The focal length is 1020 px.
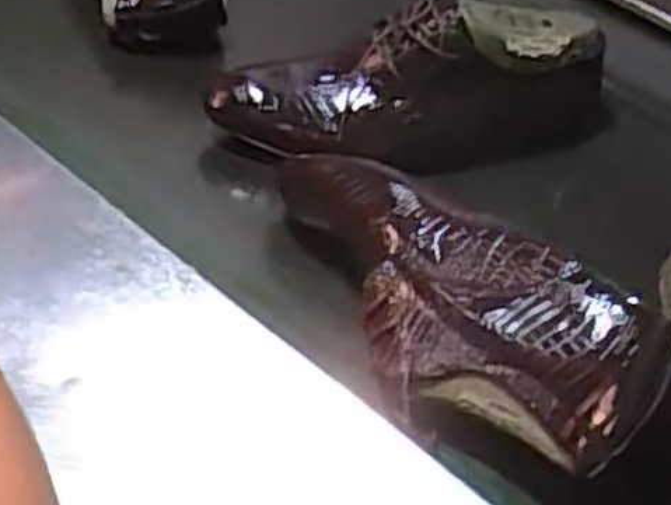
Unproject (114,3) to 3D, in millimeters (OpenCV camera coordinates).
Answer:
(-165, -186, 757)

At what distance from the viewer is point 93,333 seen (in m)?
0.56

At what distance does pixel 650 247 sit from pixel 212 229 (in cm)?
30.7

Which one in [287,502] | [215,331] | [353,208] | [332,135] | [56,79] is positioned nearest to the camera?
[287,502]

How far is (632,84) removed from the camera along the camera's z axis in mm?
804

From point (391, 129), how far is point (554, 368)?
0.26 metres

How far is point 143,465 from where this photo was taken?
0.51 m

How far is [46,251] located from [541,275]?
27.7cm

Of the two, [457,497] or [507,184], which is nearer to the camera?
[457,497]

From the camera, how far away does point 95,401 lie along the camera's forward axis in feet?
1.74

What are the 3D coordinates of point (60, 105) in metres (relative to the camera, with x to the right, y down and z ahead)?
(-0.208, -0.111, 0.771)

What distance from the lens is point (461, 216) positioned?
1.930ft

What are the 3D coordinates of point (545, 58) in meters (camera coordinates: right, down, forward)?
(0.149, -0.138, 0.715)

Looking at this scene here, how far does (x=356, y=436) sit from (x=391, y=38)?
0.986 ft

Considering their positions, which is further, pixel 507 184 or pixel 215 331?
pixel 507 184

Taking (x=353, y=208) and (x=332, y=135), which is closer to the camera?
(x=353, y=208)

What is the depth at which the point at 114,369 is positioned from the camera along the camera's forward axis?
54.2 centimetres

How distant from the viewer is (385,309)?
1.851 feet

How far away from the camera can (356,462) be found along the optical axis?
511mm

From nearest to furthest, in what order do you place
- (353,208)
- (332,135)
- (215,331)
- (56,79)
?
(215,331)
(353,208)
(332,135)
(56,79)

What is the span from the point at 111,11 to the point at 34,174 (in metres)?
0.19

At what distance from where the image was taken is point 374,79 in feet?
2.32

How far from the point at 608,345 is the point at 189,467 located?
0.711ft
